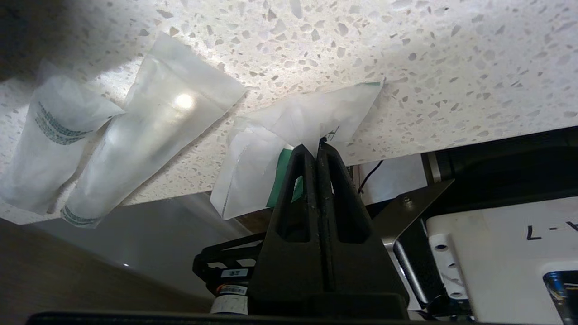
- i need the depth for the speckled counter at (429, 58)
Options: 1.6cm | 6.1cm | 3.2cm | 11.7cm
- 11.7cm
- Which is the more faraway one, the surface at (496, 294) or the surface at (424, 134)?
Options: the surface at (424, 134) | the surface at (496, 294)
- the surface at (496, 294)
- I need to know which of the surface at (278, 126) and the surface at (229, 257) is farther from the camera.
Options: the surface at (278, 126) | the surface at (229, 257)
- the surface at (229, 257)
- Along the viewing direction, how far away is the surface at (257, 111)?
Options: 28.4cm | 109.0cm | 55.7cm | 14.5cm
- 14.5cm
- Can you tell how far the surface at (506, 103) is from the camera?
Options: 3.7cm | 6.9cm | 13.0cm
- 13.0cm
- How far is it from the speckled counter at (429, 58) over to the surface at (506, 103)?
Options: 2.3cm | 4.6cm | 3.2cm
- 4.6cm
- Compute the depth of the surface at (182, 116) in camera coordinates.
Options: 7.9cm | 53.1cm | 28.1cm | 14.9cm
- 14.9cm
- Let me check the distance from the surface at (496, 294) to the surface at (229, 257).
Options: 49.2cm | 29.4cm
- 29.4cm
